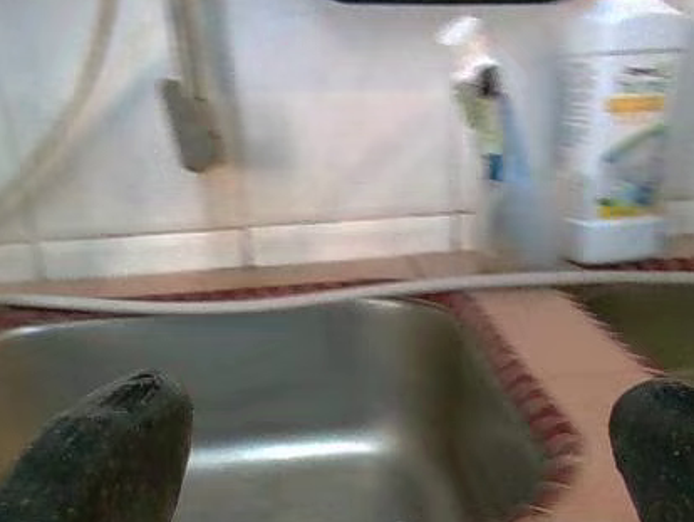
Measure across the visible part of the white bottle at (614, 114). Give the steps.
Real size ≈ 7.6 cm
Edges: (566, 109), (668, 120)
Size in pixels = √((668 − 566)² + (120 − 109)²) = 103 px
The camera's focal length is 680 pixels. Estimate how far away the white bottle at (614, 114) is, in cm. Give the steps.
Distance = focal length × real size ÷ size in pixels = 680 × 7.6 ÷ 103 = 50.2 cm
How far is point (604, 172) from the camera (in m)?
0.528
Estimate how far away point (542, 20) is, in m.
0.556
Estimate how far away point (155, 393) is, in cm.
9.0
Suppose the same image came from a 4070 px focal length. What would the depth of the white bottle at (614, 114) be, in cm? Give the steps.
Distance = focal length × real size ÷ size in pixels = 4070 × 7.6 ÷ 103 = 300.3 cm
